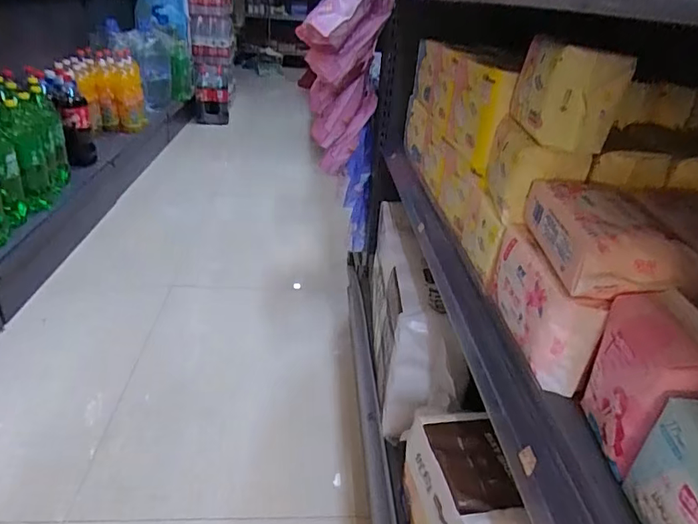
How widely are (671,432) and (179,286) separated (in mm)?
1658

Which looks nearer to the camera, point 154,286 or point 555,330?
point 555,330

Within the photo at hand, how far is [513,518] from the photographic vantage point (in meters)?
0.495

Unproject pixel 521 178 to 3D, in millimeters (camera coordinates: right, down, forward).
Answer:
(174, -84, 510)

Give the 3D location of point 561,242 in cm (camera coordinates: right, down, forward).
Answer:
(17.8, -1.6, 42.2)

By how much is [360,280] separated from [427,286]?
50.8 cm

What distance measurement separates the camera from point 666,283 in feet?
1.243

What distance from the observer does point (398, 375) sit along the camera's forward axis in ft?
2.641

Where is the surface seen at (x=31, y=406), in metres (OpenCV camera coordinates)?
(-0.825, 0.374, 1.315)

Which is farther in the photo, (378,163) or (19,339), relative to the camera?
(19,339)

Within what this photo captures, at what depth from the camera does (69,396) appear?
139.4 centimetres

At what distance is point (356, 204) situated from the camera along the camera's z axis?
1.412 meters

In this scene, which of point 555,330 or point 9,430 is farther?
point 9,430

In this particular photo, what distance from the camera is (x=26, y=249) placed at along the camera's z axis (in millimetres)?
1564

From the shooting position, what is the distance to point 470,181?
0.663 m

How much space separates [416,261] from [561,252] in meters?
0.553

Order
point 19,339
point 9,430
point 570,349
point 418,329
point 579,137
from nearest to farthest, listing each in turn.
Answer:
1. point 570,349
2. point 579,137
3. point 418,329
4. point 9,430
5. point 19,339

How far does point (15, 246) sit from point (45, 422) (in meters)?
0.588

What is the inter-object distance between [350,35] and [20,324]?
122.0cm

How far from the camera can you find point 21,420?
127.2 cm

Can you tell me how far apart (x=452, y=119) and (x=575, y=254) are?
390mm

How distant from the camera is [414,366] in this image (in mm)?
787

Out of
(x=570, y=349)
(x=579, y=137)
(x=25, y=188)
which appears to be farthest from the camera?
(x=25, y=188)
